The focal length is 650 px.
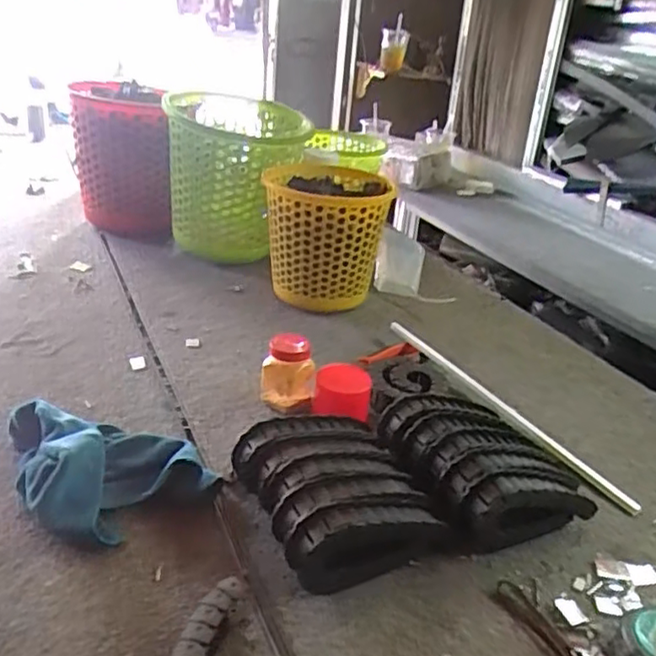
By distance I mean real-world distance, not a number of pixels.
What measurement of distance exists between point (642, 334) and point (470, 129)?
1066 millimetres

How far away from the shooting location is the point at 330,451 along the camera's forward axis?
58.8 cm

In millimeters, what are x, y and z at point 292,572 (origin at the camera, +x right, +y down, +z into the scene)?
(-29, 200, 532)

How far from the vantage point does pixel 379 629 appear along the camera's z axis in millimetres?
499

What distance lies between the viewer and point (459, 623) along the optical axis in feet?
1.683

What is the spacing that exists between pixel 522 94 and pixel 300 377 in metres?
1.563

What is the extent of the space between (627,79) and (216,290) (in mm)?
1323

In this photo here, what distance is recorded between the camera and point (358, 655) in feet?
1.571

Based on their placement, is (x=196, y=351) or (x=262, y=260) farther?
(x=262, y=260)

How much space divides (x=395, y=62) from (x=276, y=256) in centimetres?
171.6

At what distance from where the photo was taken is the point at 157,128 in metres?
0.976

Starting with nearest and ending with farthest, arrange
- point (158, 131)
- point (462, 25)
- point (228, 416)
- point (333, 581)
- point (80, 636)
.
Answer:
point (80, 636), point (333, 581), point (228, 416), point (158, 131), point (462, 25)

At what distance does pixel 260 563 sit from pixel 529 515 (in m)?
0.239

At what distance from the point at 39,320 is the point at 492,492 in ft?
2.175

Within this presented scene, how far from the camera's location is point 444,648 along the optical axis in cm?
49.1

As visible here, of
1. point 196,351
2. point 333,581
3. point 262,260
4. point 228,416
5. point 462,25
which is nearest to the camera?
point 333,581

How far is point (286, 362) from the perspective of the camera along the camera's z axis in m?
0.719

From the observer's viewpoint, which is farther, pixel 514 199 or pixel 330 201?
pixel 514 199

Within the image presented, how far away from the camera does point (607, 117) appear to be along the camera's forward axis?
1.827m

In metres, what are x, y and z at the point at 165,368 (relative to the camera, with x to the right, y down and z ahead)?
(-0.203, 0.051, 0.813)

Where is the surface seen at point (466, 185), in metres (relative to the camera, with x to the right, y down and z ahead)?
(0.443, -0.453, 2.075)

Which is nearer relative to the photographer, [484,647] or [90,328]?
[484,647]

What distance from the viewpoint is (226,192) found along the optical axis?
1049mm
